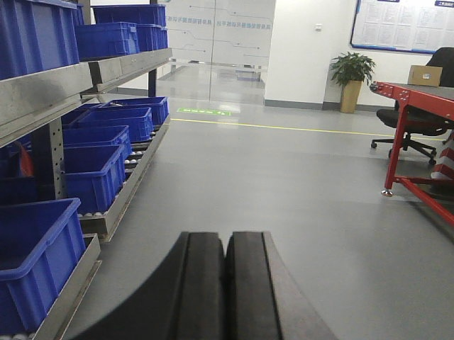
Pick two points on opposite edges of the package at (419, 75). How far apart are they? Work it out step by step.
Real span ≈ 24.3 cm
Opposite edges: (409, 74), (439, 77)
Span in pixels = sqrt((439 - 409)^2 + (77 - 74)^2) = 30 px
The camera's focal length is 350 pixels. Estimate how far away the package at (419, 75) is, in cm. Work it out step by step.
Depth = focal length * real span / span in pixels = 350 * 24.3 / 30 = 283.5 cm
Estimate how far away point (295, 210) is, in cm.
227.7
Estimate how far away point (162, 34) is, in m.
2.509
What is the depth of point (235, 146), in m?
3.540
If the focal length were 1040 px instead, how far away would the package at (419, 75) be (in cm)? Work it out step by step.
Depth = focal length * real span / span in pixels = 1040 * 24.3 / 30 = 842.4 cm
